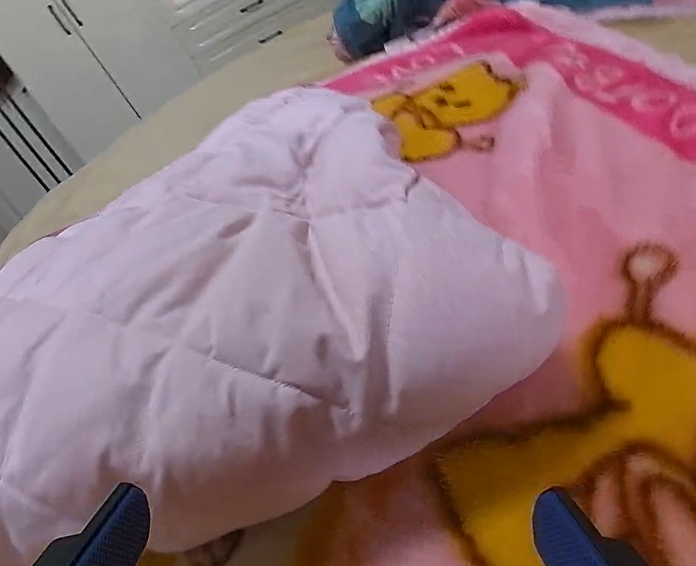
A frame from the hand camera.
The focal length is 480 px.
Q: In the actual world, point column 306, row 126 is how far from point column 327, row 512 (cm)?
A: 18.7
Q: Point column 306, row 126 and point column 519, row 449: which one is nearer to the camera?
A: point column 519, row 449
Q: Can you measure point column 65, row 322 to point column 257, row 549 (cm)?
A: 12.6
